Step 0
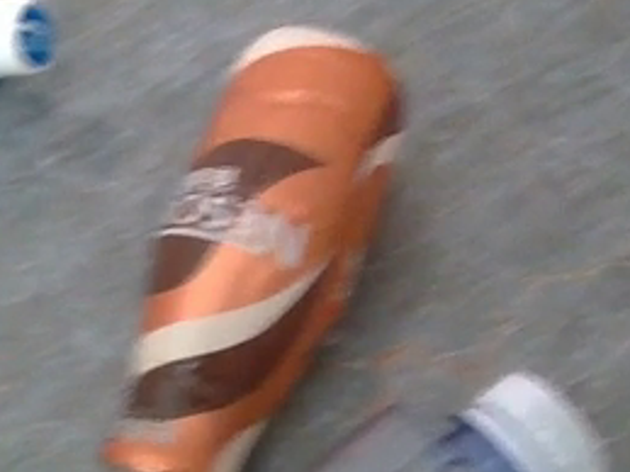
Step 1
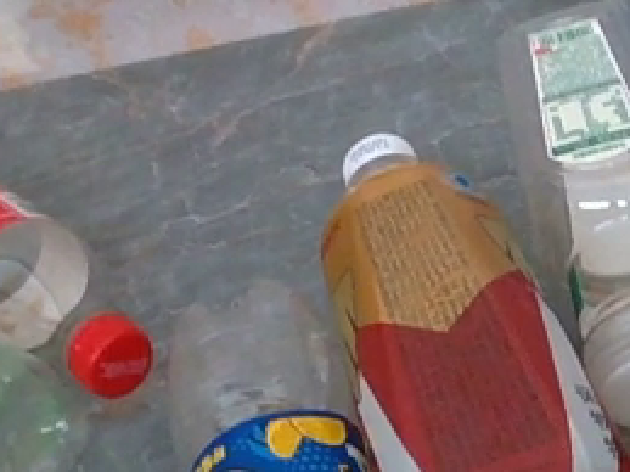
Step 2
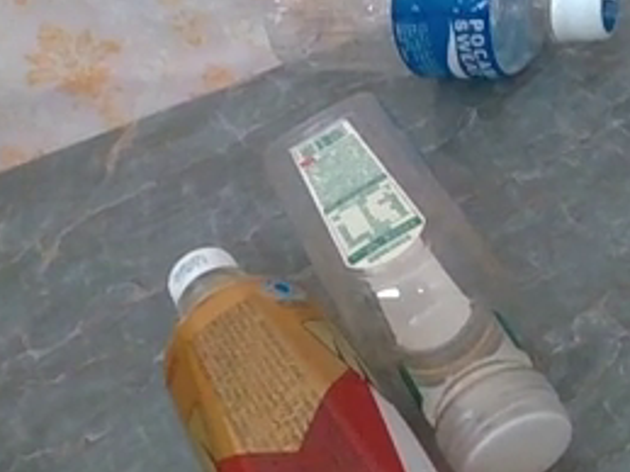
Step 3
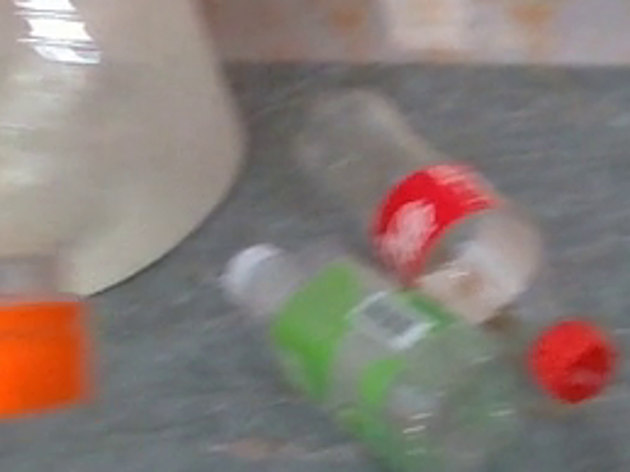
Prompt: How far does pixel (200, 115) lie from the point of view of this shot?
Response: 57 cm

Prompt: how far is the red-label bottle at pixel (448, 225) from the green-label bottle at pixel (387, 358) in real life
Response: 7 cm

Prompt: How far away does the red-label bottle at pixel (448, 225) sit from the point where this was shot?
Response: 41 cm

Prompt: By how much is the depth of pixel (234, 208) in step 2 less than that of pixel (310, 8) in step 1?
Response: 8 cm

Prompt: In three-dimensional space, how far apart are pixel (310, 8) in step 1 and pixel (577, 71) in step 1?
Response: 24 cm

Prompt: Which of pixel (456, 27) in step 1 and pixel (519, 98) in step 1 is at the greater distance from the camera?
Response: pixel (456, 27) in step 1

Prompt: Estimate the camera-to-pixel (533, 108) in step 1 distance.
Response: 34 cm

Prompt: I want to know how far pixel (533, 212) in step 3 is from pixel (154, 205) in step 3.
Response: 21 cm

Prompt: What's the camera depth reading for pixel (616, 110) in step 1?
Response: 32 cm

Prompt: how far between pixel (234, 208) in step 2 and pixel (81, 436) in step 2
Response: 13 cm

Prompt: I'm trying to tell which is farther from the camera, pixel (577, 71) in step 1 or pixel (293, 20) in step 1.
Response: pixel (293, 20) in step 1

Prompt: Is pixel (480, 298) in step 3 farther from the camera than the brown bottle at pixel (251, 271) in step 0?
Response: yes

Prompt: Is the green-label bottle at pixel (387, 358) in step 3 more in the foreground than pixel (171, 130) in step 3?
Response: yes

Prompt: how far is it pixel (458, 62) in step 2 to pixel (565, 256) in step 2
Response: 10 cm

